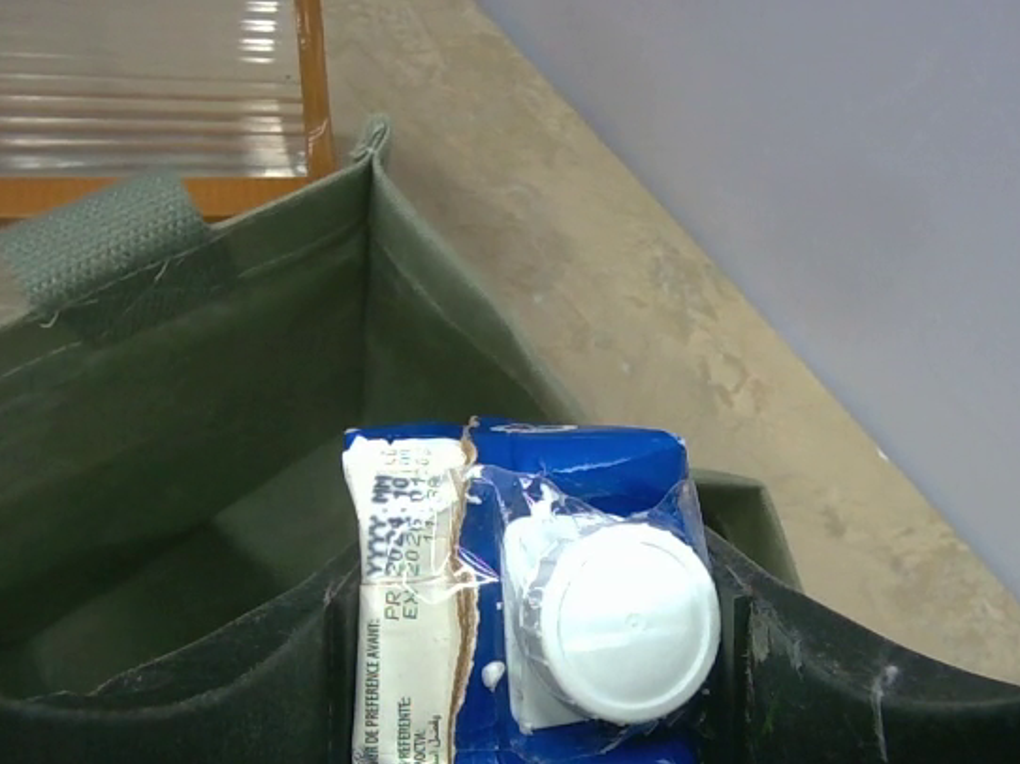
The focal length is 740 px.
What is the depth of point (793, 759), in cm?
7.8
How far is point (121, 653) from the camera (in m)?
0.400
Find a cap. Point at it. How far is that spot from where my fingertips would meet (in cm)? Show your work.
Where the fingertips would meet: at (541, 536), depth ≈ 15.0 cm
Cap: at (623, 636), depth ≈ 10.2 cm
Forward = object depth - fingertip depth = 10.2 - 15.0 = -4.8 cm
Right of the fingertips ≈ 1.2 cm
Down from the fingertips ≈ 0.9 cm
Straight-line distance = √(forward² + right² + down²) = √((-4.8)² + 1.2² + 0.9²) = 5.0 cm
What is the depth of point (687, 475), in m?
0.119
